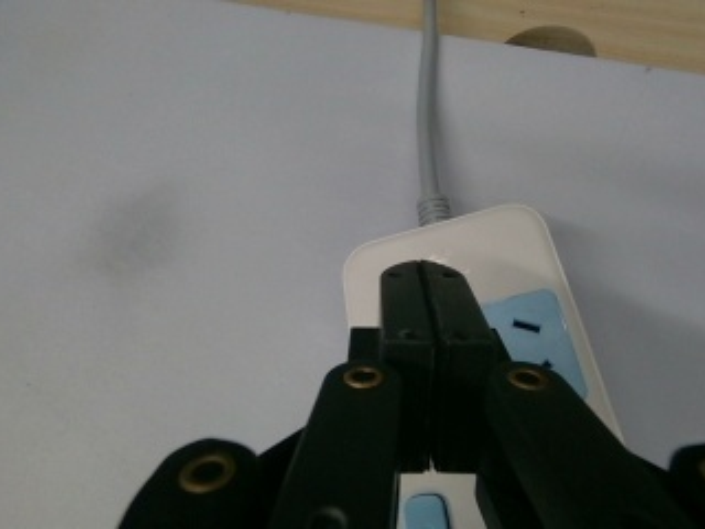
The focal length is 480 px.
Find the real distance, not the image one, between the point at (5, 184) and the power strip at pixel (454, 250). 301 mm
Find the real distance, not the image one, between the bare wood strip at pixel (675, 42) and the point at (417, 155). 141 mm
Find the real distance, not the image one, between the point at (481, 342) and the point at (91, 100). 332 mm
